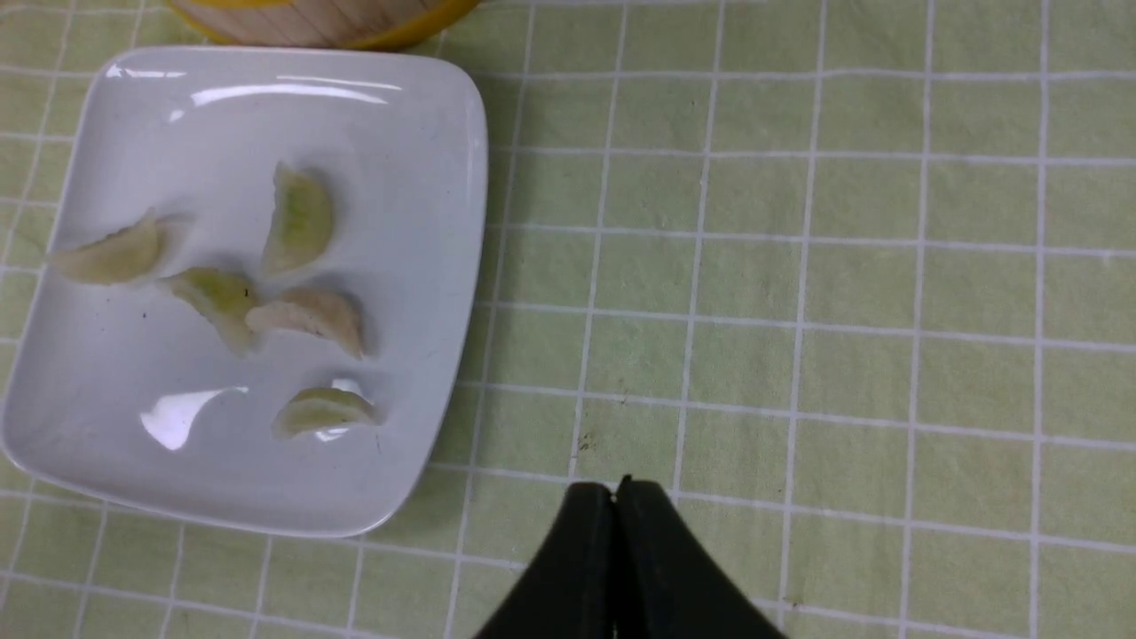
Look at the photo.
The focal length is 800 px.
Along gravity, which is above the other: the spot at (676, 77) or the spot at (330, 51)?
The spot at (330, 51) is higher.

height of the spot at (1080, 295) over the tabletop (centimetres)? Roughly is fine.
It's 0 centimeters up.

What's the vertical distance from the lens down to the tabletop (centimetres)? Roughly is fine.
The camera is at 36 centimeters.

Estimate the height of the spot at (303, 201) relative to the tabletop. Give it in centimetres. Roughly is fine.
Its height is 2 centimeters.

